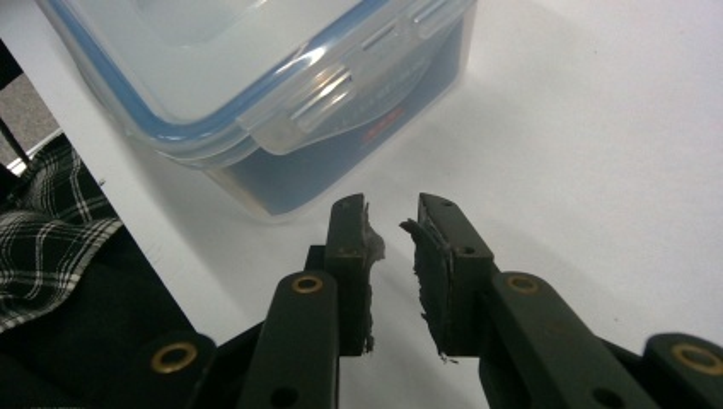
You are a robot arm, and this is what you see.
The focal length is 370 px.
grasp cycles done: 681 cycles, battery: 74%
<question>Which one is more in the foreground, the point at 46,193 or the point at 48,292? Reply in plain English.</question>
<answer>The point at 48,292, I think.</answer>
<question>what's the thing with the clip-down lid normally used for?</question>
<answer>It's normally used for storing food and keeping it sealed.</answer>
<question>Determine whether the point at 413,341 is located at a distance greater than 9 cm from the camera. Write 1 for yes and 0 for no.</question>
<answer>1</answer>
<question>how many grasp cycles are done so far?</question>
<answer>681 cycles</answer>
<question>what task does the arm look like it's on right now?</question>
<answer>Possibly approaching the lidded container, gripper empty</answer>
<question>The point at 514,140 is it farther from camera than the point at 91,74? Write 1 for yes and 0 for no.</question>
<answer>1</answer>
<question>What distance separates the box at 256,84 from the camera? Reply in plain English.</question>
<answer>Depth: 8.8 cm.</answer>
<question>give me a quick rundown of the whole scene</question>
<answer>A black two-finger gripper with worn, ragged pads is open and empty over a white tabletop. A clear plastic container with a blue-edged lid sits just beyond the fingers. Black-and-white plaid fabric and some dark material are visible past the table edge on the left.</answer>
